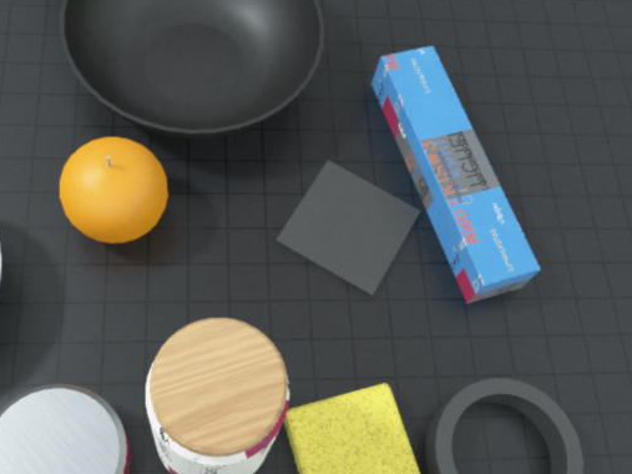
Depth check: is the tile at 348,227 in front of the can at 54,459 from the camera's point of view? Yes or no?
No
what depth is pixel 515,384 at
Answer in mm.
510mm
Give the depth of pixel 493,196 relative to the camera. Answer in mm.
554mm
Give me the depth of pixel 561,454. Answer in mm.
502mm
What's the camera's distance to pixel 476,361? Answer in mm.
539mm
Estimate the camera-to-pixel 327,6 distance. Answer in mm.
655mm
